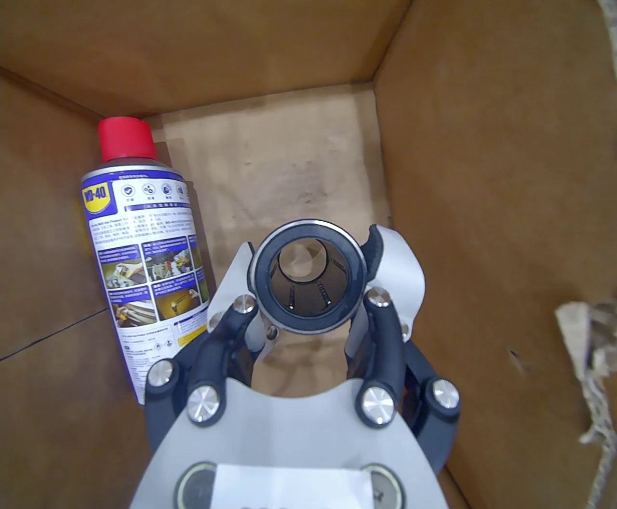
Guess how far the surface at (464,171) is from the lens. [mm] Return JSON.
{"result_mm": 98}
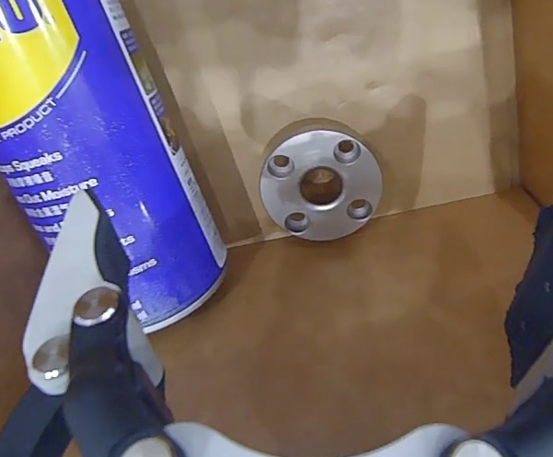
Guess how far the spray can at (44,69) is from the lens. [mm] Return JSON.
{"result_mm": 142}
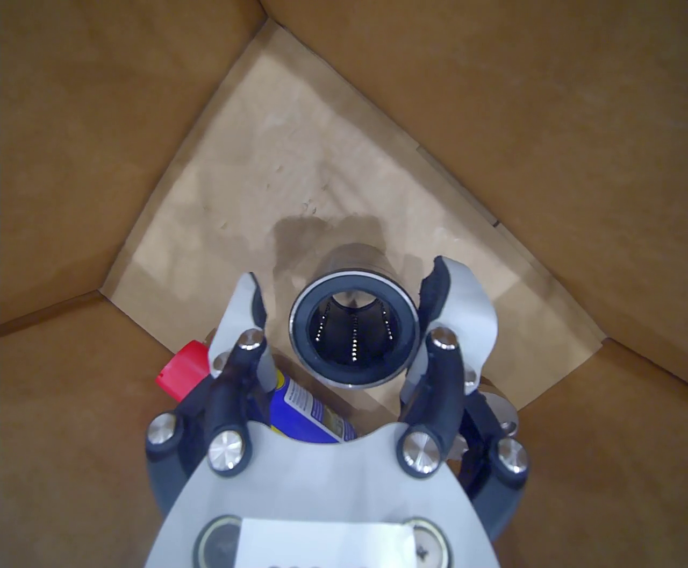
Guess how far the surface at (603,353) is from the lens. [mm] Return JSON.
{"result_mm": 149}
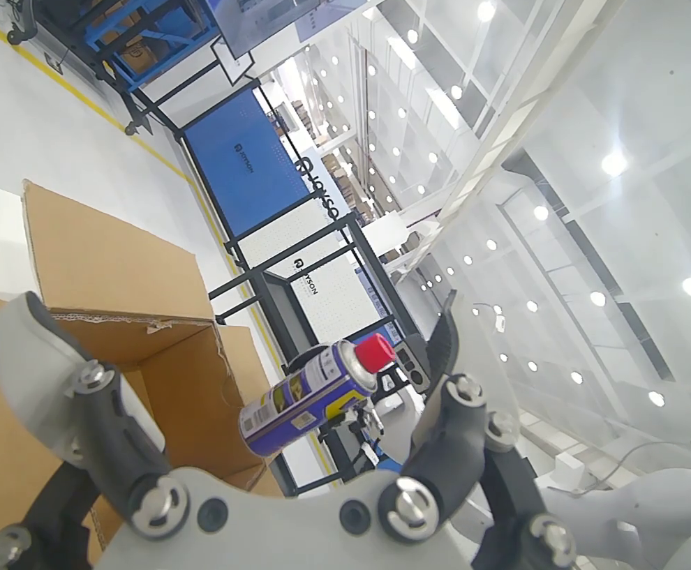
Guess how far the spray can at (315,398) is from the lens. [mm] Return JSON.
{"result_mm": 343}
